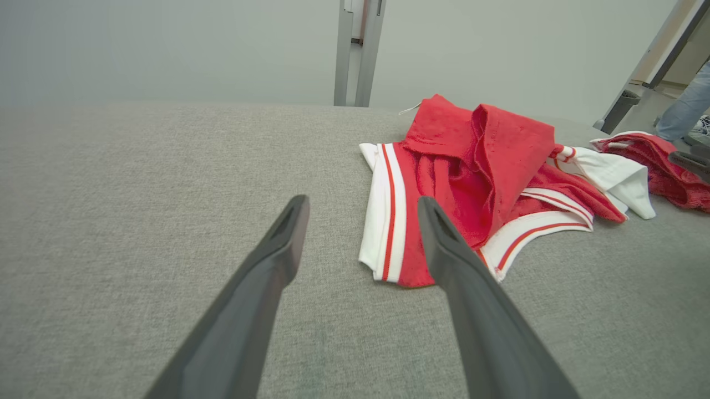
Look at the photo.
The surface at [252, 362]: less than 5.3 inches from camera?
yes
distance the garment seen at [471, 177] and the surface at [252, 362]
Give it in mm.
221 millimetres
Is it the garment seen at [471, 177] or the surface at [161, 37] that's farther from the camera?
the surface at [161, 37]
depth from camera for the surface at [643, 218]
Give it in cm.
27.9 centimetres
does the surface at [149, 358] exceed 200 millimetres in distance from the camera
no
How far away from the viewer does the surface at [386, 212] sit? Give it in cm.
20.9 centimetres
